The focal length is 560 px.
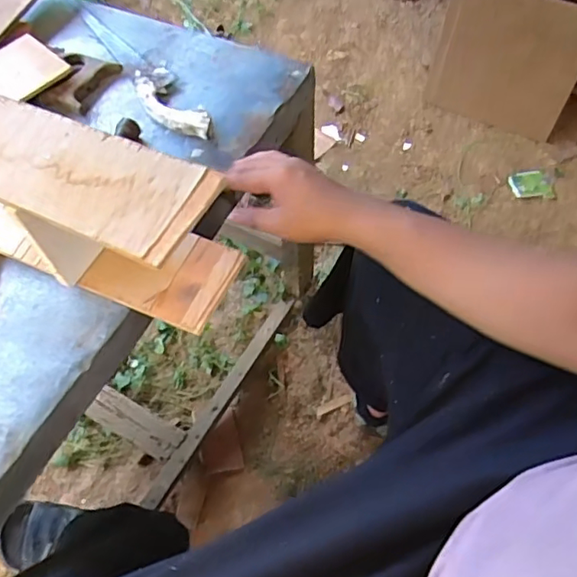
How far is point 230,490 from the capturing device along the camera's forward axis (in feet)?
3.386

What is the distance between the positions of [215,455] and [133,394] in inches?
8.09

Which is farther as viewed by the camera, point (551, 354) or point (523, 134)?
point (523, 134)

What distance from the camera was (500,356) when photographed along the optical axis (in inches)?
21.27

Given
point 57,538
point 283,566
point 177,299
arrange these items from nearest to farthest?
point 283,566, point 177,299, point 57,538

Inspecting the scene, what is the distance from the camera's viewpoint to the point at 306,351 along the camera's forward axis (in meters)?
1.180

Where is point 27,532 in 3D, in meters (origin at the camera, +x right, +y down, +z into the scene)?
(-0.391, 0.365, 0.841)

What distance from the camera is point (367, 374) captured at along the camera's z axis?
88.6 cm

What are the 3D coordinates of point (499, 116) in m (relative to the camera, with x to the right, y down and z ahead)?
(0.536, -0.439, 1.452)

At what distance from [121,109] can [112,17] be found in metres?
0.201

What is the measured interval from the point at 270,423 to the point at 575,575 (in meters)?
0.832

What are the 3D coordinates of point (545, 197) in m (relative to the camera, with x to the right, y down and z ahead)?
(0.607, -0.217, 1.365)

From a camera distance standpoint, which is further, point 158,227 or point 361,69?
point 361,69

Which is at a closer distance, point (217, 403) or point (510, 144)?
point (217, 403)

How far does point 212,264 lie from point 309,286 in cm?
61.1

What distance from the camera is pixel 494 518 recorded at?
424 mm

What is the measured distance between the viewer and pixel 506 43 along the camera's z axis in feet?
4.290

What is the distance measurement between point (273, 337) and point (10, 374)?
0.645 meters

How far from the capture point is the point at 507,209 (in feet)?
4.396

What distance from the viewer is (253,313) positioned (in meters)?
1.198

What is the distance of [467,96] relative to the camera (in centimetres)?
141.6

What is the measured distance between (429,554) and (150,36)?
747 mm

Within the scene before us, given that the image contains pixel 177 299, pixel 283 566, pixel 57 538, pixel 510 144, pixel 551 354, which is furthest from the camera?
pixel 510 144
